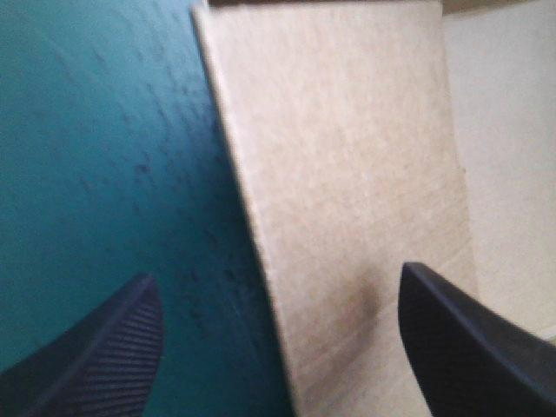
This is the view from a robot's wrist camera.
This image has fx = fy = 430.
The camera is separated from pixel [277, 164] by 0.109m.
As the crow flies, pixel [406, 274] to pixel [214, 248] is 0.121m.
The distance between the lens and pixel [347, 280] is 0.126m.
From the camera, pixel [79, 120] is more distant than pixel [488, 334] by 0.119m.
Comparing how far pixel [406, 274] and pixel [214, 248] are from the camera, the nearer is pixel [406, 274].
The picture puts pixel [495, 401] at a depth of 0.072m.
